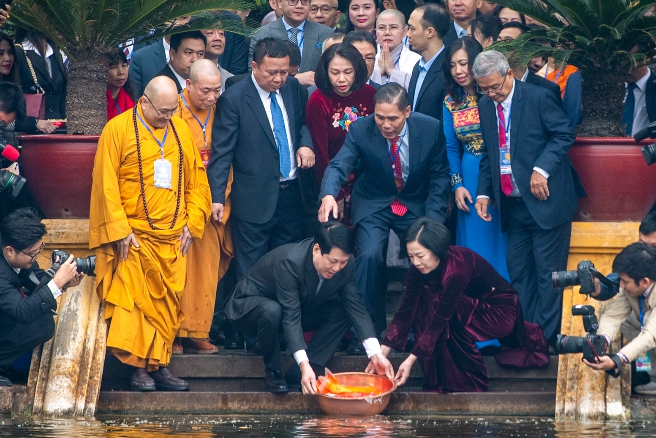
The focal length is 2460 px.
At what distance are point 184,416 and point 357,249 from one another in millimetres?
2133

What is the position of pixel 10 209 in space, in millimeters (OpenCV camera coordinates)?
(-2197, -63, 17051)

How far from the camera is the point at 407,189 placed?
1706 cm

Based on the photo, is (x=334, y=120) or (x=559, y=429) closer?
(x=559, y=429)

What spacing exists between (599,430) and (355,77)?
3743 millimetres

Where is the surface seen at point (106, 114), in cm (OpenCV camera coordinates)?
(-157, -74, 1746)

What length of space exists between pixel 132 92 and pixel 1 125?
2.45 metres

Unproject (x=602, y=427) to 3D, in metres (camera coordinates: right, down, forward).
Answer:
(1.67, 1.26, 14.91)

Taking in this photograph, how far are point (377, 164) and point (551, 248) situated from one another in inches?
51.9

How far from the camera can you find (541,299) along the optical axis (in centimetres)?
1692

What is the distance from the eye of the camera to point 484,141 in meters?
17.1

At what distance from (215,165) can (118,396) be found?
1870mm

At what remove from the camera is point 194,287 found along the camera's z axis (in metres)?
16.9

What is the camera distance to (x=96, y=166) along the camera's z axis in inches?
635

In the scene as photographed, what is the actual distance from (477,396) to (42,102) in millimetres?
4216

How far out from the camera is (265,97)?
17.2 m

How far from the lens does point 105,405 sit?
1587 centimetres

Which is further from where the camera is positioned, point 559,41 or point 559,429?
point 559,41

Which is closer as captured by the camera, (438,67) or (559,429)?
(559,429)

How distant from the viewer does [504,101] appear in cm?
1690

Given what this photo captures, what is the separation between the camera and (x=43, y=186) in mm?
16784
